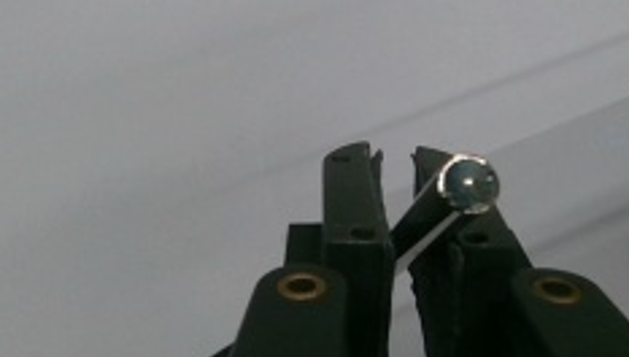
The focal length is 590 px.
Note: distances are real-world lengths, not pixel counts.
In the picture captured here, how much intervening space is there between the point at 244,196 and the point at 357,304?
123 mm

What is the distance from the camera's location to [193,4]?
0.783 ft

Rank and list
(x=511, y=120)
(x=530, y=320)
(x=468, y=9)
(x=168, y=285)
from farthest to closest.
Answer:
(x=468, y=9)
(x=511, y=120)
(x=168, y=285)
(x=530, y=320)

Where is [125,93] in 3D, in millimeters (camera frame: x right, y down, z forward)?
(-70, -32, 219)

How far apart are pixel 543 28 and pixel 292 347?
0.208 meters

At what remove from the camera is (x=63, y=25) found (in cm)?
23.4

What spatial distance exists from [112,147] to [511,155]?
141mm

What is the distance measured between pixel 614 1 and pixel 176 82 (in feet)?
0.595

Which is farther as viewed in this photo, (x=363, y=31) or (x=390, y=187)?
(x=363, y=31)

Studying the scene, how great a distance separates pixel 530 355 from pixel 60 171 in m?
0.179

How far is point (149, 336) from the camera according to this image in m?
0.179

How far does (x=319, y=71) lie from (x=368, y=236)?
14.9 centimetres

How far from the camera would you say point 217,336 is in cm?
17.8

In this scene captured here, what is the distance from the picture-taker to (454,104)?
215 mm

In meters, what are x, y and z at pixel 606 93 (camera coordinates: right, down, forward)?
(0.110, -0.032, 0.217)

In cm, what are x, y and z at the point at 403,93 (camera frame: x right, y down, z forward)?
(3.3, -3.2, 21.8)

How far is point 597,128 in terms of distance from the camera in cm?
21.0

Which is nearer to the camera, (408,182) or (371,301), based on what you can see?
(371,301)

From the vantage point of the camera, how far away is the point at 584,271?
0.186 m

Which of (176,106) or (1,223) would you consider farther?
(176,106)

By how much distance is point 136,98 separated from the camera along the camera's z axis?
21.8cm

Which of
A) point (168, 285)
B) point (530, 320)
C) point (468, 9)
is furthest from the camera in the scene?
point (468, 9)

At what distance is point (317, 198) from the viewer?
19.9 centimetres
